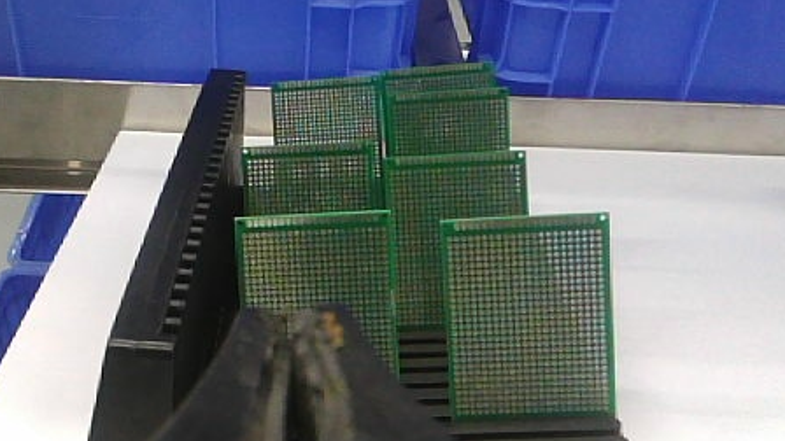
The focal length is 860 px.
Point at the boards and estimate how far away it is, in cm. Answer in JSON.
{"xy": [523, 314], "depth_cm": 31.9}
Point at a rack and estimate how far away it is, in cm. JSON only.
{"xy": [144, 391], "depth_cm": 25.8}
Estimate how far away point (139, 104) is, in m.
0.61
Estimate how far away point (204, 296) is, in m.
0.32
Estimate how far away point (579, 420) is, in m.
0.32
